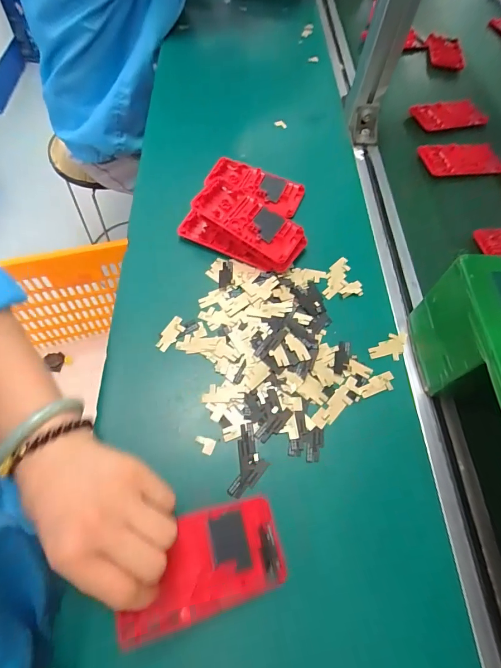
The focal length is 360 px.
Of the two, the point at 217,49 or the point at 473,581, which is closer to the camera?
the point at 473,581

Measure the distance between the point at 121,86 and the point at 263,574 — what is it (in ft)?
2.568

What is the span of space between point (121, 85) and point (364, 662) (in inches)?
35.66

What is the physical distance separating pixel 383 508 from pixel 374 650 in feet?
0.438

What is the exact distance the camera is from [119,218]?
128.9 cm

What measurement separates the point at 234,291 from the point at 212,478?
194 millimetres

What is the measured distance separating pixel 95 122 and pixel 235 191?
465 mm

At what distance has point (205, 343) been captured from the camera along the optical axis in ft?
1.208

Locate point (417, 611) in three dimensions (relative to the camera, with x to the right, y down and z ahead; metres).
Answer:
(0.173, 0.289, 0.375)

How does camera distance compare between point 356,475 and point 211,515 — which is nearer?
point 211,515

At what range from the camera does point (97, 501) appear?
0.212 metres

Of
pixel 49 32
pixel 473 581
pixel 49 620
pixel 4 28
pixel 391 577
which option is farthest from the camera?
pixel 4 28

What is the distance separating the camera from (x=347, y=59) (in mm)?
860

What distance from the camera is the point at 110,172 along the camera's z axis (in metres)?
0.802

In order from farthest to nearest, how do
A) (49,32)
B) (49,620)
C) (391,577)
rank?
(49,32) → (391,577) → (49,620)

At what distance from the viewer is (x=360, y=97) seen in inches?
20.22

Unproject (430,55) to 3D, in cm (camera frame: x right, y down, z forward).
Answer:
(32.2, -49.9, 64.7)

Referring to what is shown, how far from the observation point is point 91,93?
2.233ft

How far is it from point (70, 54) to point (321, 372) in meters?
0.720

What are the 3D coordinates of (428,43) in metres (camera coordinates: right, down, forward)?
(0.331, -0.539, 0.671)

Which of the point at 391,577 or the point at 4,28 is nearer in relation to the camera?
the point at 391,577

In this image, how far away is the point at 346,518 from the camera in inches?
17.28

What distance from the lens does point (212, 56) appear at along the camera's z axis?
677 millimetres
